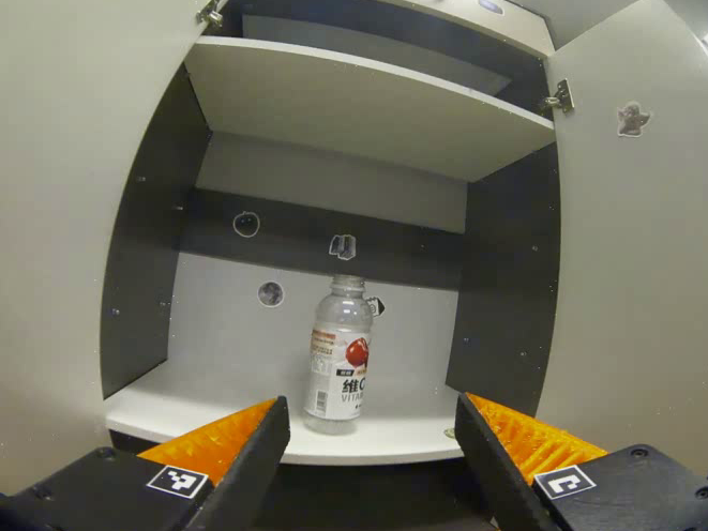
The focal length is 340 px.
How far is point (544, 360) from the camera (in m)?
0.35
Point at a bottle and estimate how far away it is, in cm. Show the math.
Location: (341, 353)
Edge pixels: (309, 350), (369, 357)
Size in pixels = √((369 − 309)² + (357 − 350)²) = 60 px
Real size ≈ 6.1 cm
Depth = focal length × real size ÷ size in pixels = 340 × 6.1 ÷ 60 = 34.6 cm
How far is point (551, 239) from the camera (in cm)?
38.8
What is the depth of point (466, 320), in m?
0.56
